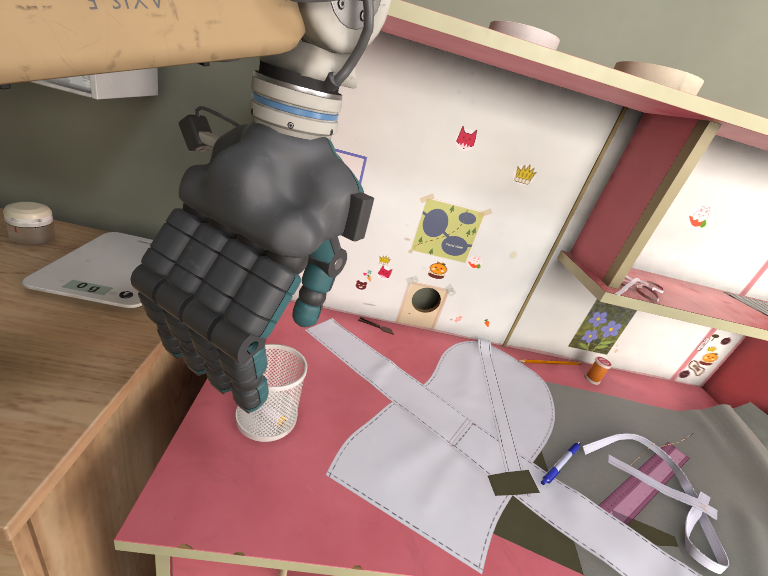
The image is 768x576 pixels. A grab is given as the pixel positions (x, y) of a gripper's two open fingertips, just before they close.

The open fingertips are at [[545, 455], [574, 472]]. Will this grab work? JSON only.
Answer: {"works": true}

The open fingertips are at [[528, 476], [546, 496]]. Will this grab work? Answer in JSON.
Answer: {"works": false, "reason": "misses"}

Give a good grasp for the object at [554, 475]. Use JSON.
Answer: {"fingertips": [[551, 455], [570, 471]]}

